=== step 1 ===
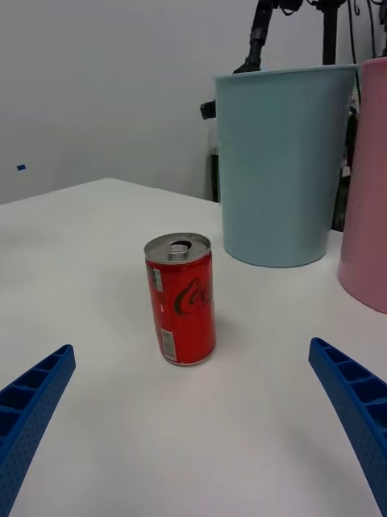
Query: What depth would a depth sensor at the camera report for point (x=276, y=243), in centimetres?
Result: 39.2 cm
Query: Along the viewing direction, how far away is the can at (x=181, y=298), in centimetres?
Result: 23.7 cm
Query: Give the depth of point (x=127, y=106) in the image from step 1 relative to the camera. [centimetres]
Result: 147.6 cm
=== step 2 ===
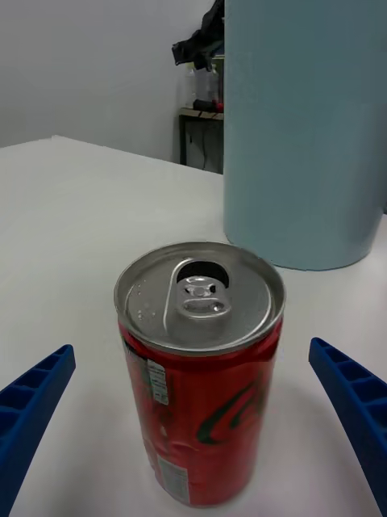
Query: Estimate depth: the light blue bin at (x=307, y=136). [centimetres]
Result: 21.5 cm
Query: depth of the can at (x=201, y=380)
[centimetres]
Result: 8.5 cm
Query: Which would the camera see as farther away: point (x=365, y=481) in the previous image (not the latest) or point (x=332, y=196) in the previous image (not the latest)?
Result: point (x=332, y=196) in the previous image (not the latest)
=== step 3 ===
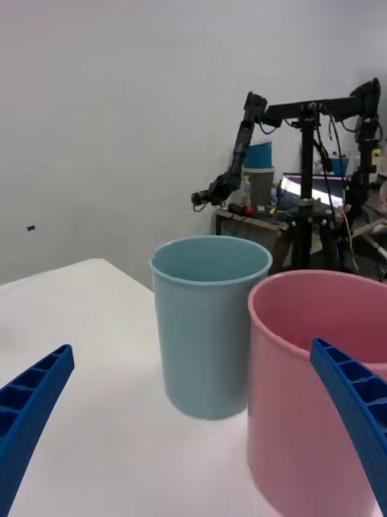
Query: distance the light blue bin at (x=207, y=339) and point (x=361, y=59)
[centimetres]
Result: 311.3 cm
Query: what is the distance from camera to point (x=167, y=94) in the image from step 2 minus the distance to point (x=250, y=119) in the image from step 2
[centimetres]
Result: 138.0 cm
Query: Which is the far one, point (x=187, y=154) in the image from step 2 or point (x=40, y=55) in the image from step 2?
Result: point (x=187, y=154) in the image from step 2
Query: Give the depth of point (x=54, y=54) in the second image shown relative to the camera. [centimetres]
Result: 114.7 cm
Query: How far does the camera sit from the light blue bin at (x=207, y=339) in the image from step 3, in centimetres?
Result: 39.2 cm
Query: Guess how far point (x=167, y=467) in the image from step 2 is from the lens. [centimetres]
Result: 11.9 cm
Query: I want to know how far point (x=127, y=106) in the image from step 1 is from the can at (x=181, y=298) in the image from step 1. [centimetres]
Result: 147.8 cm
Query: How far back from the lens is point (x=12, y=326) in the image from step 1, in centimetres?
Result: 33.7 cm
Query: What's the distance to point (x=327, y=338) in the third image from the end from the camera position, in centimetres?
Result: 28.9 cm
